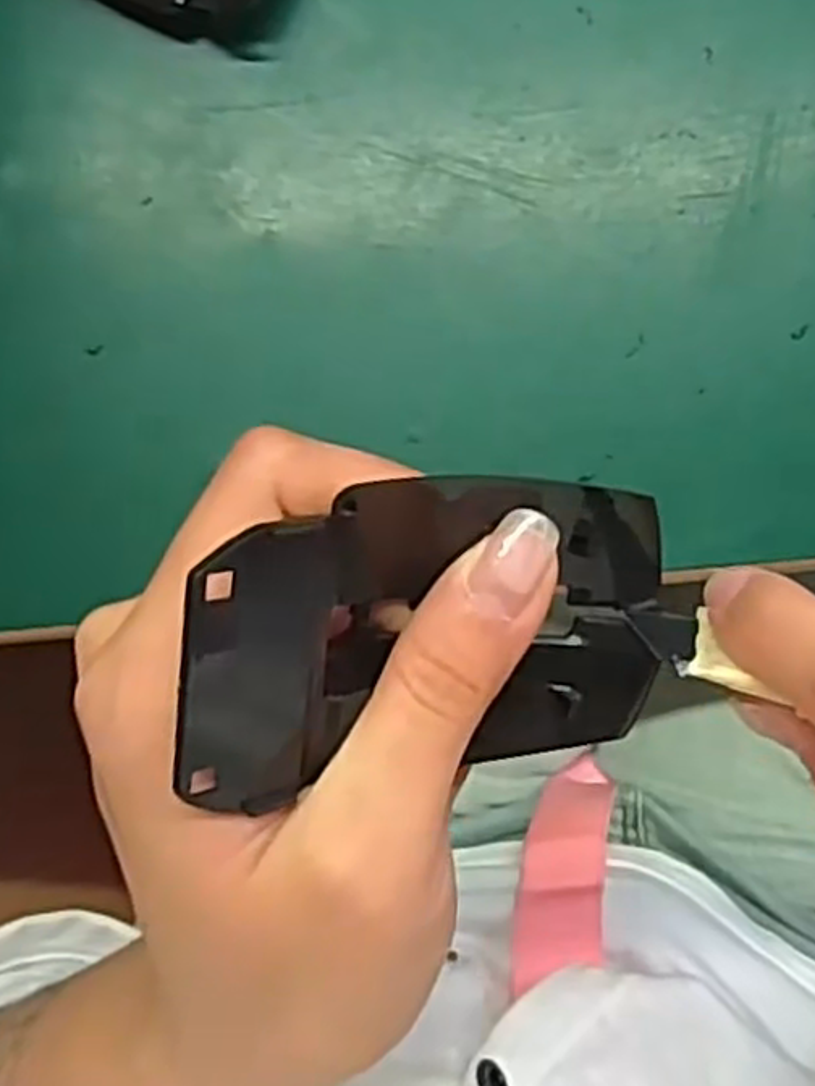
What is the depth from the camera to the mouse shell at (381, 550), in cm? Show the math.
Edge pixels: (174, 735), (692, 627)
Actual size parallel to the image plane ≈ 8.5 cm
Size in the image = √((692 - 174)² + (735 - 627)²) = 529 px
Focal length ≈ 1100 px
Depth = focal length · actual size / size in the image = 1100 · 8.5 / 529 = 17.7 cm
